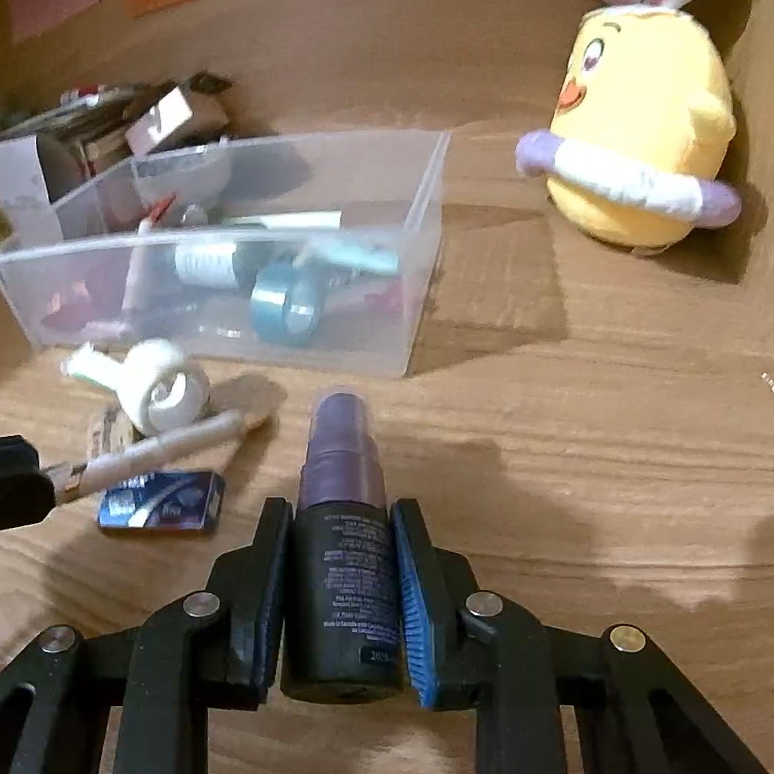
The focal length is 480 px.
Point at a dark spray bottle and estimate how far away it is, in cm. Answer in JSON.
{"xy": [343, 600], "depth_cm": 9.0}
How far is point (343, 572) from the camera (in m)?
0.095
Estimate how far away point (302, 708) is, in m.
0.118
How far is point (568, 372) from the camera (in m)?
0.203
